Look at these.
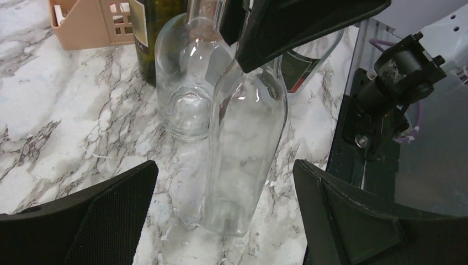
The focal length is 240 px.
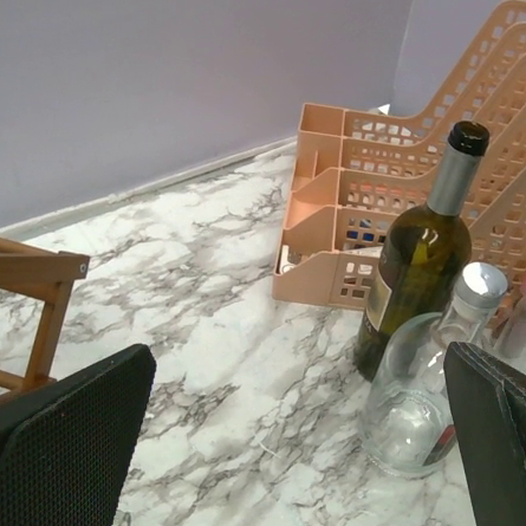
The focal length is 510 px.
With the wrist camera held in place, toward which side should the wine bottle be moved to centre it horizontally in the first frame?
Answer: right
